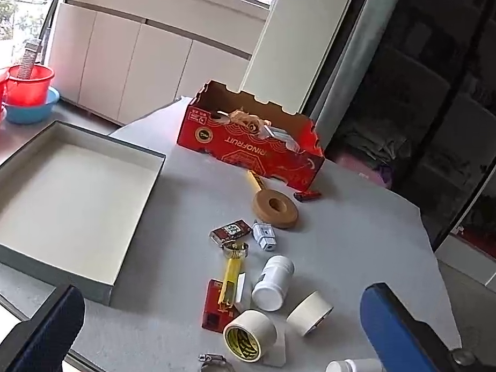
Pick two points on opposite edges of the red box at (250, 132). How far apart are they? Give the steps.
True span ~ 28.7 cm
Endpoints: (187, 109), (323, 160)
Apparent span = sqrt((323 - 187)**2 + (160 - 109)**2) = 145 px
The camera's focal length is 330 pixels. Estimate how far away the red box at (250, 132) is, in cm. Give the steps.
Depth = focal length * true span / apparent span = 330 * 28.7 / 145 = 65.3 cm
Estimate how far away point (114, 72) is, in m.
1.56
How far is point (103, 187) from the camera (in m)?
0.47
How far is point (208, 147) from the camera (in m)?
0.66
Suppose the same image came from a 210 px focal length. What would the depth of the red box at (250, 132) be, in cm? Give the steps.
Depth = focal length * true span / apparent span = 210 * 28.7 / 145 = 41.6 cm
